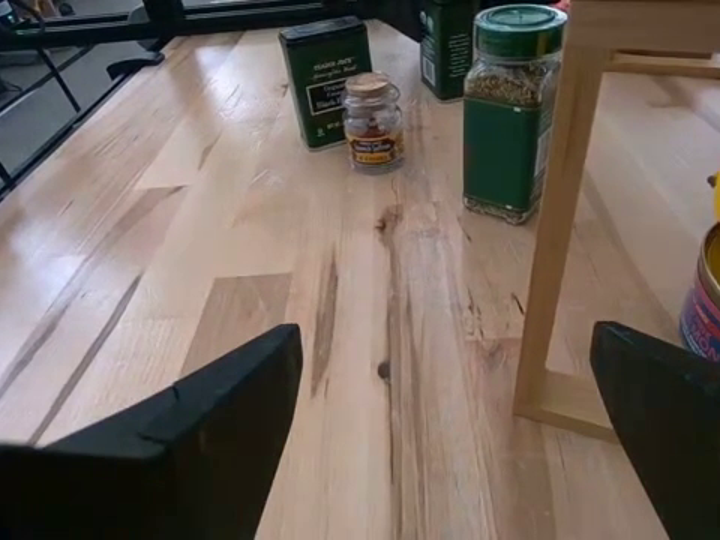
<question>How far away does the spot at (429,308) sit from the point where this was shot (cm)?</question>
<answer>Its depth is about 24.0 centimeters.</answer>
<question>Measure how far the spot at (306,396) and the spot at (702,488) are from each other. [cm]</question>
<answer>Somewhere around 16.2 centimeters.</answer>
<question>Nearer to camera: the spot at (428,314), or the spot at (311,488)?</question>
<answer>Closer: the spot at (311,488)</answer>
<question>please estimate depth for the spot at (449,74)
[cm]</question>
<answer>That's 40.2 centimeters.</answer>
